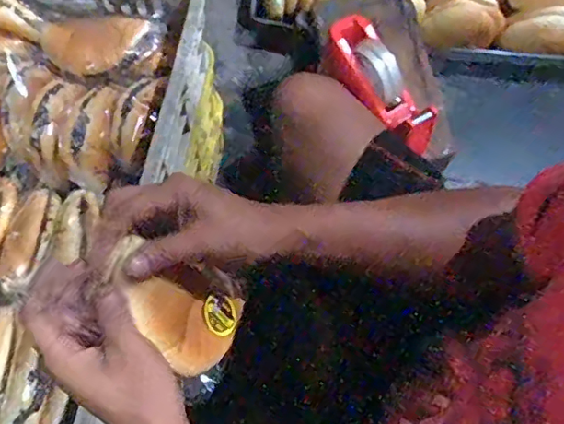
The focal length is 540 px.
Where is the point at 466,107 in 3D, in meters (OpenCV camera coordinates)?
(0.383, -0.220, 1.163)

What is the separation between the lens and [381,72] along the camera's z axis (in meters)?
0.732

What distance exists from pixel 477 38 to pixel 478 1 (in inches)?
2.78

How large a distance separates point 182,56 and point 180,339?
37.7 centimetres

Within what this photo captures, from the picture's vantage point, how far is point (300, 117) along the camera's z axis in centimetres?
81.8

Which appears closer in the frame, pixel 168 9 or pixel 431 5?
pixel 168 9

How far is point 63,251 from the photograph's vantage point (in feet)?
1.957

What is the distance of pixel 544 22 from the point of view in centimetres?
106.1

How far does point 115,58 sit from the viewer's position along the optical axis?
2.234 feet

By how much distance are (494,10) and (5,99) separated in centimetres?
88.1

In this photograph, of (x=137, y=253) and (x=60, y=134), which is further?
(x=60, y=134)

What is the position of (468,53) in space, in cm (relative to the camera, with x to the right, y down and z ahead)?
(36.3, -31.2, 108.6)

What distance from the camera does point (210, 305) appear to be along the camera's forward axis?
1.365ft

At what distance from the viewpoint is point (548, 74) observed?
1.126 meters

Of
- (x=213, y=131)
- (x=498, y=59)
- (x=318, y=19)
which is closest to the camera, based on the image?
(x=213, y=131)

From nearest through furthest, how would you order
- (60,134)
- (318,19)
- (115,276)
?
1. (115,276)
2. (60,134)
3. (318,19)

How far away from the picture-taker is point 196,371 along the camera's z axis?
0.405 meters

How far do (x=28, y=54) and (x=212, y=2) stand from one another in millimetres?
538

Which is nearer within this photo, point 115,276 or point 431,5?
point 115,276

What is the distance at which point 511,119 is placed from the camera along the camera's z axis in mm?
1196

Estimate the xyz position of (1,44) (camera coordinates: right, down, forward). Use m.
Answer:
(-0.387, -0.230, 0.708)

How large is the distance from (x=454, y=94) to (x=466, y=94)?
0.023m
